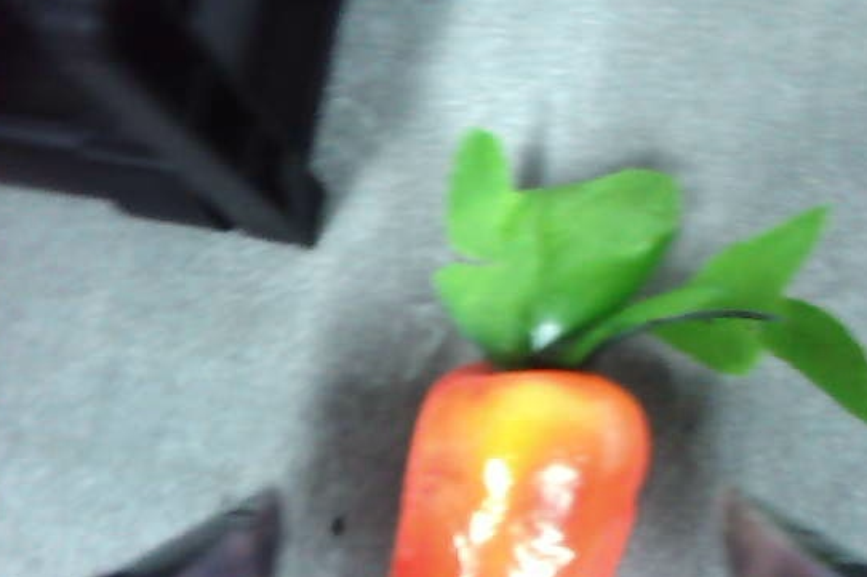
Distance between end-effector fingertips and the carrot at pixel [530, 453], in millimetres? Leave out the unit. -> 27
